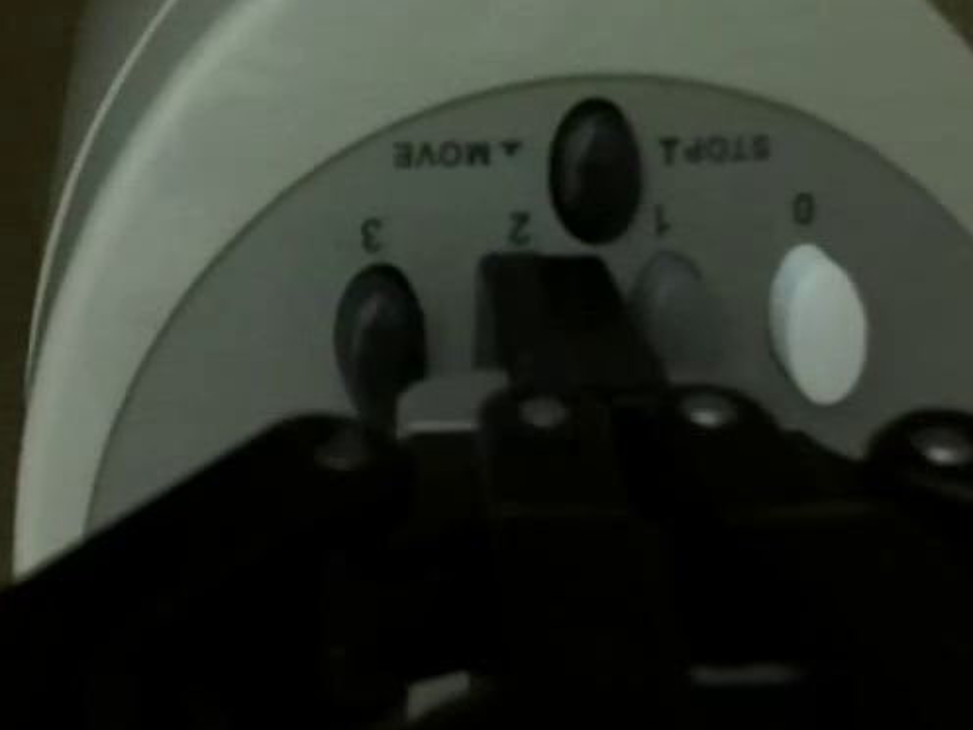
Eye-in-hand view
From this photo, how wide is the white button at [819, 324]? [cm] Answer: 1.2 cm
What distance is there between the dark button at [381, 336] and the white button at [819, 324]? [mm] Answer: 53 mm
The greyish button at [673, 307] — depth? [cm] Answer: 16.9 cm
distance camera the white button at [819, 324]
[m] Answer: 0.172 m
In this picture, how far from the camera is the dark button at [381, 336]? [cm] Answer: 16.6 cm
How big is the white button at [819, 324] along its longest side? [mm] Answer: 19 mm
